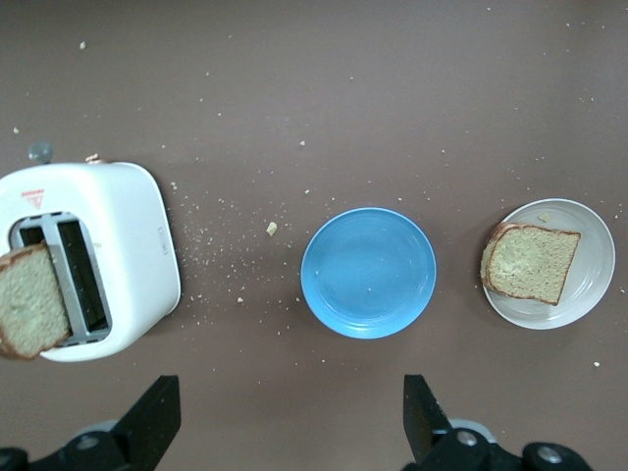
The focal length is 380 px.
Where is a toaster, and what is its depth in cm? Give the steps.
Location: (99, 215)
Opposite edges: (66, 163), (111, 354)
Apparent span = √((111 - 66)² + (354 - 163)²) = 196 px
Actual span ≈ 21.5 cm
Depth = focal length · actual span / apparent span = 380 · 21.5 / 196 = 41.7 cm
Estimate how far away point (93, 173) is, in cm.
41.1
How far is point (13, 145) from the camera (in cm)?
54.3
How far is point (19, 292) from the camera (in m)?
0.373
